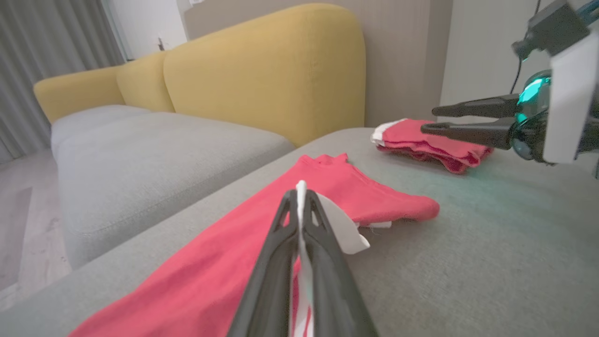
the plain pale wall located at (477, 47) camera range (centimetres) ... 76.4
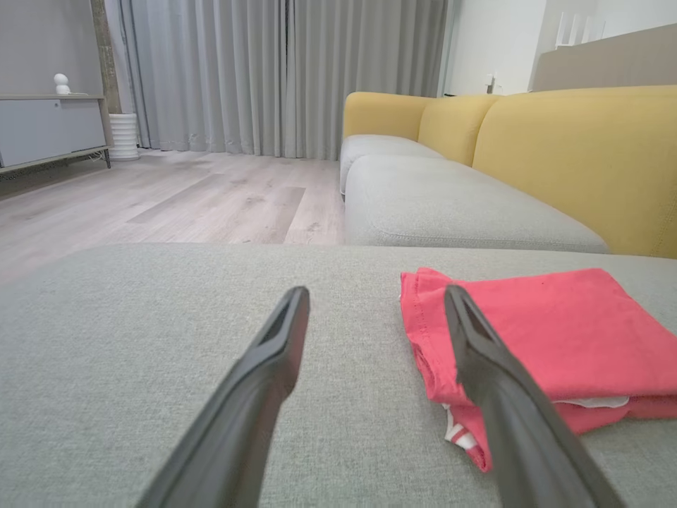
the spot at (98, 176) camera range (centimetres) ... 247.6
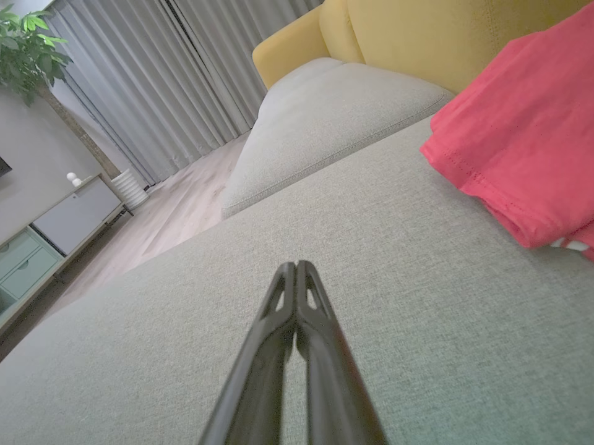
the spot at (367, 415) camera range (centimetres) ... 5.2
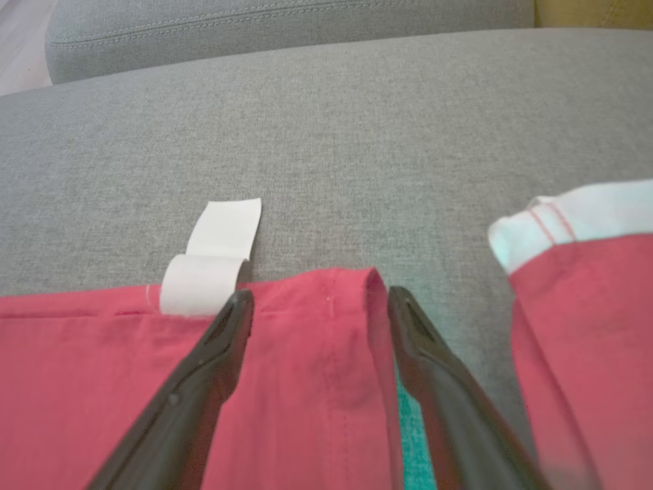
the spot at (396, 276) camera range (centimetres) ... 12.4
